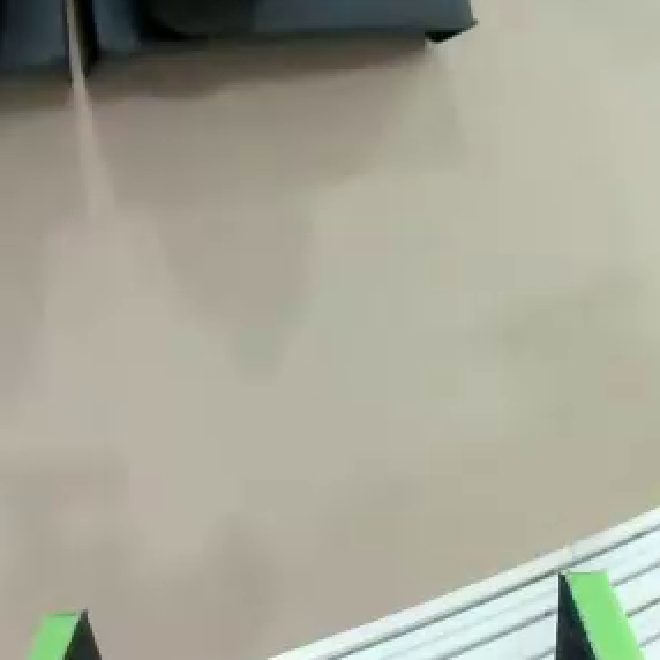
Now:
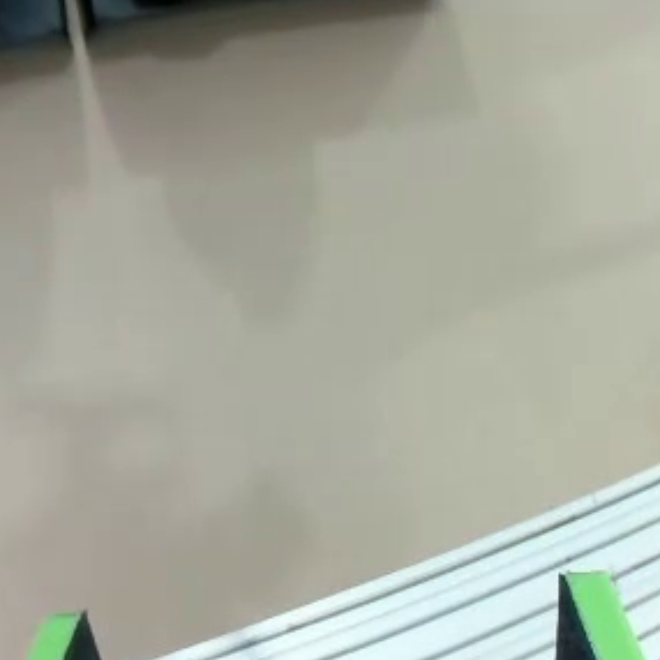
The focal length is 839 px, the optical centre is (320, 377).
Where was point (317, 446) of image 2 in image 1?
[304, 488]
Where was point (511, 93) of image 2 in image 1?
[500, 144]
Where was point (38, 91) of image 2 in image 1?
[35, 122]
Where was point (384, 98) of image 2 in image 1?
[377, 145]
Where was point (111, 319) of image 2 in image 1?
[101, 354]
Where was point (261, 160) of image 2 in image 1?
[255, 201]
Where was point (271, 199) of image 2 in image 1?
[264, 240]
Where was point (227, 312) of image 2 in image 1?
[217, 351]
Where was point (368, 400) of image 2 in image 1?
[356, 443]
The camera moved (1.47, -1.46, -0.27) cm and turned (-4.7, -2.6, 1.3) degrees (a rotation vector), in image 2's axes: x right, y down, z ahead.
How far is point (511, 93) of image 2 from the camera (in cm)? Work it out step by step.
Same point in image 1: (500, 144)
Lens distortion: too large to triangulate
Estimated depth ~ 49.6 cm
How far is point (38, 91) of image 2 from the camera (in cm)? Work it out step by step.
Same point in image 1: (35, 122)
Lens distortion: too large to triangulate
Estimated depth ~ 43.2 cm
